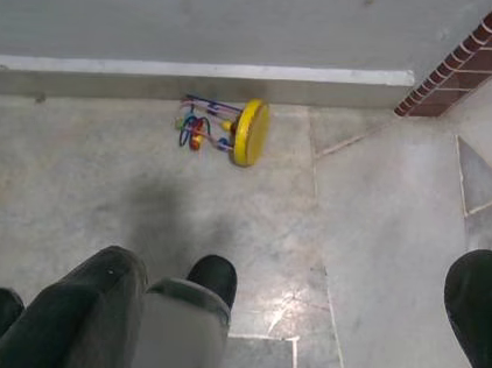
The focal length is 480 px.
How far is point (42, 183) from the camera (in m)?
0.65
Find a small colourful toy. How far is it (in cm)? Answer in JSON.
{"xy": [245, 125], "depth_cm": 57.7}
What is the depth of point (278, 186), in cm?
66.0
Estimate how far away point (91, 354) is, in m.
0.07
